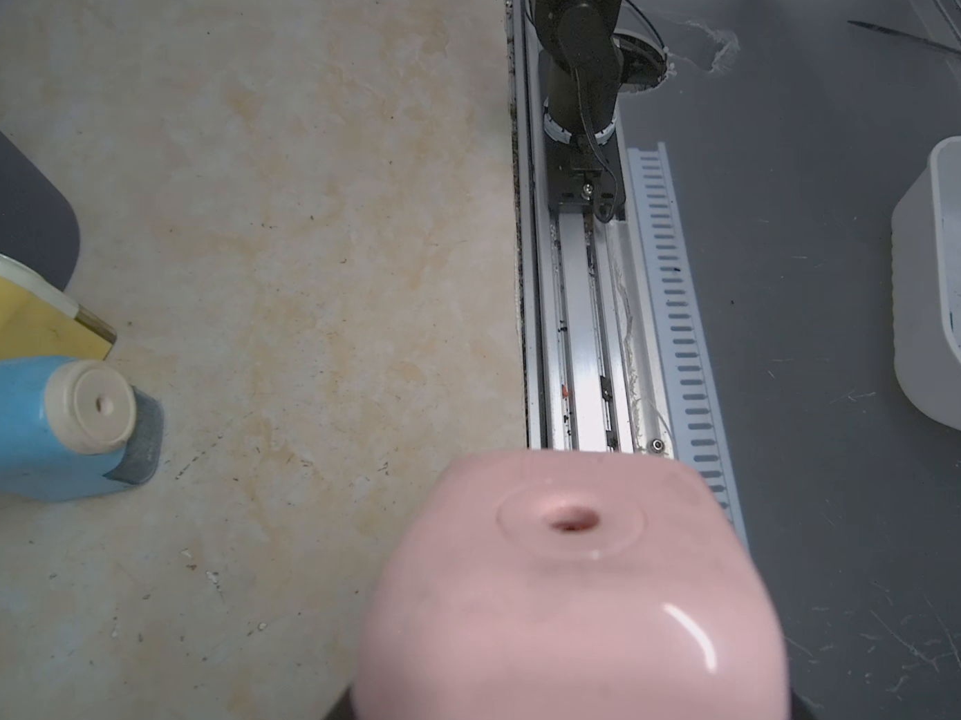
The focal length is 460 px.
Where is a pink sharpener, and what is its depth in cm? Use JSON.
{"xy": [570, 620], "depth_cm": 5.4}
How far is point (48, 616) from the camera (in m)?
0.247
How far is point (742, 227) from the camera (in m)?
0.371
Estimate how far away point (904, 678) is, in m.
0.271
